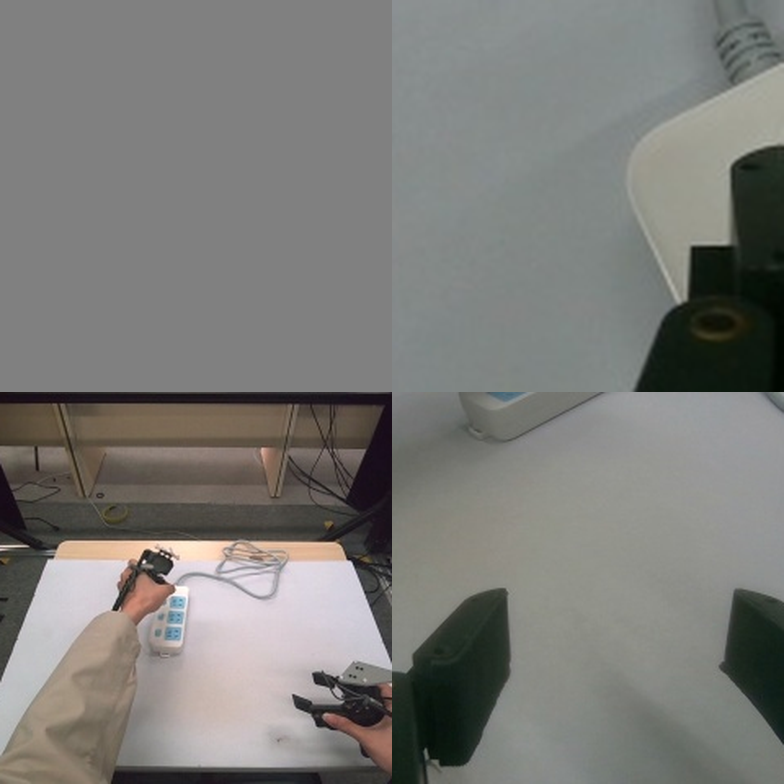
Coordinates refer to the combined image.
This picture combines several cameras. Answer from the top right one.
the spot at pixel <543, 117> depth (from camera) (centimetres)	18.3
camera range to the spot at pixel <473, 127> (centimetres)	18.8
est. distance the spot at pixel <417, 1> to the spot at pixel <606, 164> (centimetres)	7.2
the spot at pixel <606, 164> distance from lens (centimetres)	17.5
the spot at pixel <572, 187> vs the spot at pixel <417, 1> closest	spot at pixel <572, 187>
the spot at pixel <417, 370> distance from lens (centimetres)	17.7
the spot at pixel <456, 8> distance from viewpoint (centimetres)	19.8
